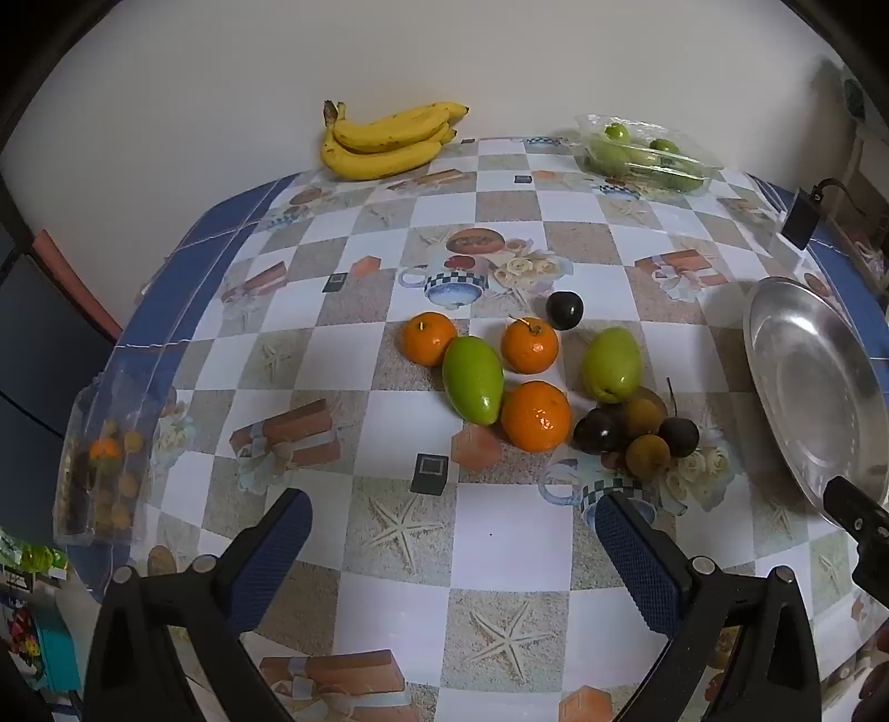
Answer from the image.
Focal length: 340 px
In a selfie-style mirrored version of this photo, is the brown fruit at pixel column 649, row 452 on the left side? Yes.
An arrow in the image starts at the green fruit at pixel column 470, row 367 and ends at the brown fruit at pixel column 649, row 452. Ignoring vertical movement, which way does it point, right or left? Right.
